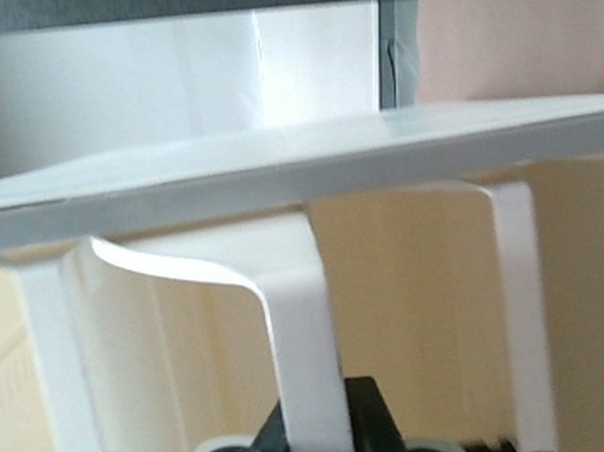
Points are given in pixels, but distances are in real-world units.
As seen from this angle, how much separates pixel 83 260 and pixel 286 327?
0.280 ft

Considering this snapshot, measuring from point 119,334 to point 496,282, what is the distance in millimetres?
117

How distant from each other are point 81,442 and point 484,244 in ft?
0.427

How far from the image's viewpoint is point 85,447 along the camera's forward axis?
7.77 inches

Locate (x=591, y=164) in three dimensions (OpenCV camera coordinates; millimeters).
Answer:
(98, -21, 216)

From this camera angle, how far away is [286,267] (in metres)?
0.139

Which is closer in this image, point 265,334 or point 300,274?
point 300,274

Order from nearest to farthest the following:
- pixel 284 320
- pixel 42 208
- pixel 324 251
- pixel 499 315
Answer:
pixel 284 320, pixel 42 208, pixel 499 315, pixel 324 251

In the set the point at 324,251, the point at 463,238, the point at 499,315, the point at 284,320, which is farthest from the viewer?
the point at 324,251

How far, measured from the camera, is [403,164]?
0.182 metres

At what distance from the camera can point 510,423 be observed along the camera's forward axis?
21.2cm

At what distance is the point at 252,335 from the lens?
0.783 ft

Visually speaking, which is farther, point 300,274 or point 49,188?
point 49,188

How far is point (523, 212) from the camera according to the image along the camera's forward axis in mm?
189

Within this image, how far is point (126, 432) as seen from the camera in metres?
0.213

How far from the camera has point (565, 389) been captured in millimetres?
236

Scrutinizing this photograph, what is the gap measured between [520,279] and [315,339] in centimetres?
8.5

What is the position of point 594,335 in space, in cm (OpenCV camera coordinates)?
(10.6, 4.0, 23.3)

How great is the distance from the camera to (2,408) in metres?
0.292

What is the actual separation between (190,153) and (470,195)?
135 mm

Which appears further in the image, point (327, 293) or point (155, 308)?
point (155, 308)

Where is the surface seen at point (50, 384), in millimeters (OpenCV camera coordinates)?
(-68, 43, 193)

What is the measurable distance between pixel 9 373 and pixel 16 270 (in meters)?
0.130
